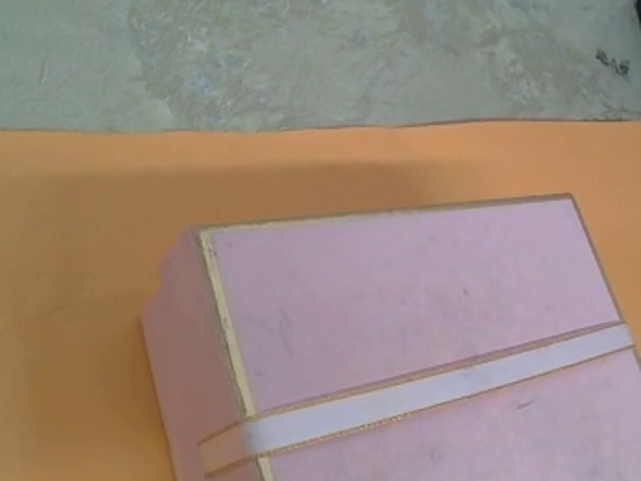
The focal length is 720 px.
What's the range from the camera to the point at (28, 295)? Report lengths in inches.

9.2in.

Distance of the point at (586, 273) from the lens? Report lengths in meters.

0.249m.

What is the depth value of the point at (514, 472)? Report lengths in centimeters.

20.3cm.

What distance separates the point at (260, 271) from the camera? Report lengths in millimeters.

193mm.

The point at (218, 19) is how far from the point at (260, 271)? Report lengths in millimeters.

160mm.

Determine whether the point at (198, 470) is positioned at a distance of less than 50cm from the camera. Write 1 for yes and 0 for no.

1

